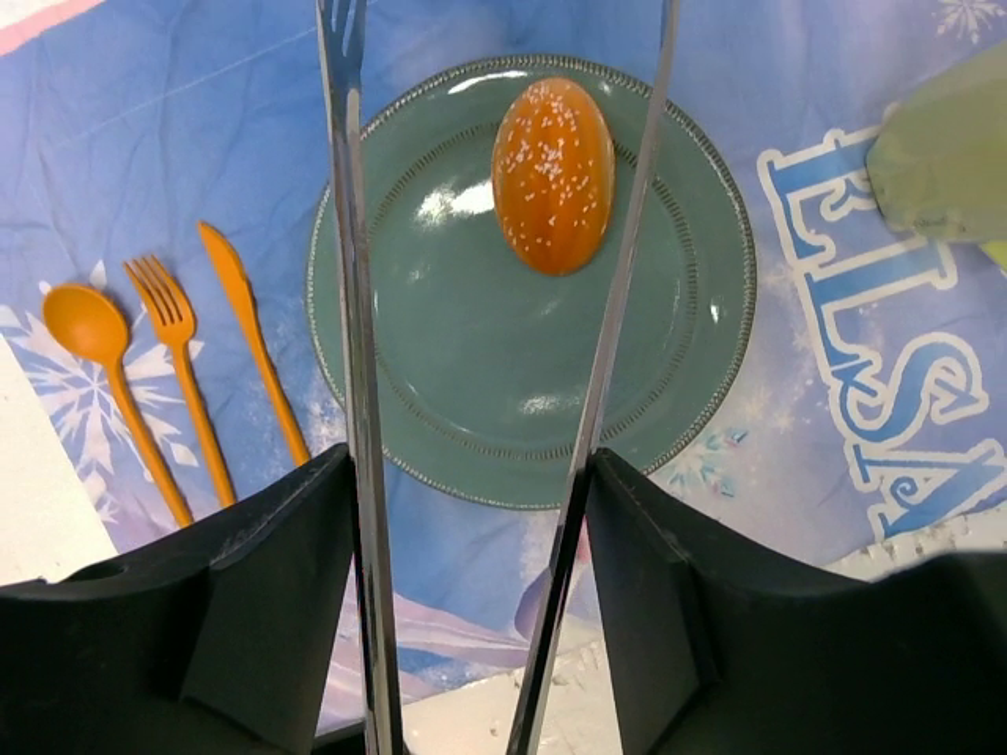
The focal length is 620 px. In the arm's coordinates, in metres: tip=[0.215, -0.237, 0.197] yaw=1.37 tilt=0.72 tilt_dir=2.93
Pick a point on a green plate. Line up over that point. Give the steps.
Green plate: pixel (488, 338)
Where the gripper would land: (484, 365)
Error right in the image ≈ 0.002 m
Error up in the image ≈ 0.015 m
Image right, in the arm's axes = (cos(yaw), sin(yaw)) = (cos(1.37), sin(1.37)) = (0.199, 0.980)
Image up, in the arm's axes = (-sin(yaw), cos(yaw)) = (-0.980, 0.199)
Move = error right * image right + error up * image up = 0.002 * (0.199, 0.980) + 0.015 * (-0.980, 0.199) = (-0.014, 0.005) m
New position = tip + move = (0.215, -0.237) + (-0.014, 0.005) = (0.201, -0.232) m
Length of the move = sqrt((-0.014)^2 + 0.005^2) = 0.015 m
Lined up before the move (within 0.02 m)? 0.015 < 0.02, so yes
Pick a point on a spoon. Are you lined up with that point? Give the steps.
Spoon: pixel (85, 323)
Where the gripper would land: (484, 365)
Error right in the image ≈ -0.210 m
Error up in the image ≈ 0.022 m
Image right, in the arm's axes = (cos(yaw), sin(yaw)) = (cos(1.37), sin(1.37)) = (0.199, 0.980)
Image up, in the arm's axes = (-sin(yaw), cos(yaw)) = (-0.980, 0.199)
Move = error right * image right + error up * image up = -0.210 * (0.199, 0.980) + 0.022 * (-0.980, 0.199) = (-0.063, -0.201) m
New position = tip + move = (0.215, -0.237) + (-0.063, -0.201) = (0.152, -0.438) m
Length of the move = sqrt((-0.063)^2 + (-0.201)^2) = 0.211 m
Lined up (within 0.02 m)? 0.211 >= 0.02, so no
